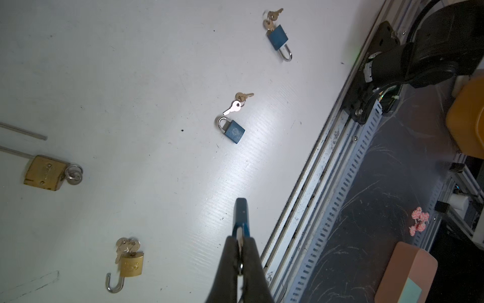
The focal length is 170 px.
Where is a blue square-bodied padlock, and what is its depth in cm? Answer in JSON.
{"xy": [234, 131], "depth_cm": 24.9}
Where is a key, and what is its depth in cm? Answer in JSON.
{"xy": [236, 106], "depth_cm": 25.6}
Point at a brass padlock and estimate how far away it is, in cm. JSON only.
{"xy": [131, 259], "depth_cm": 21.6}
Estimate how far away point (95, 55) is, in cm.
19.1
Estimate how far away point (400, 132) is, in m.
0.411
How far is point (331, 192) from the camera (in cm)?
34.4
